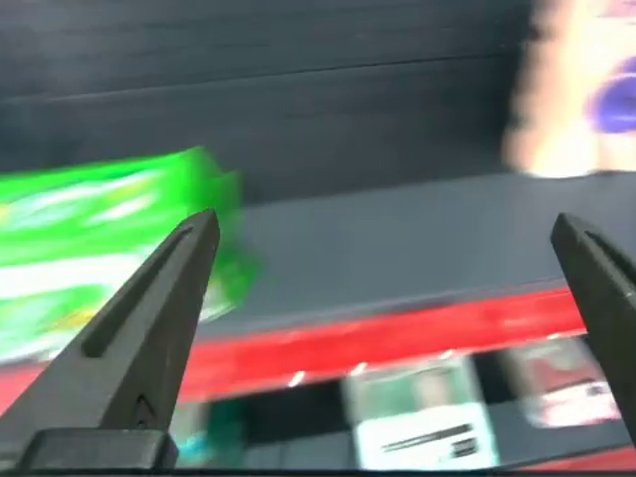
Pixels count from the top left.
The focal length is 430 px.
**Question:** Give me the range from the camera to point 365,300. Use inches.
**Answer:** 11.6 in

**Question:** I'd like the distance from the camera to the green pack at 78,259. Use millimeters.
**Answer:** 265 mm

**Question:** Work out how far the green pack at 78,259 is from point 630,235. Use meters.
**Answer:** 0.373 m

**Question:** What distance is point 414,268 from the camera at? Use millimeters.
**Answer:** 304 mm

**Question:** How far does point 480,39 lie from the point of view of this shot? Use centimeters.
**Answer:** 46.1 cm

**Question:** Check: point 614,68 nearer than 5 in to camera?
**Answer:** No

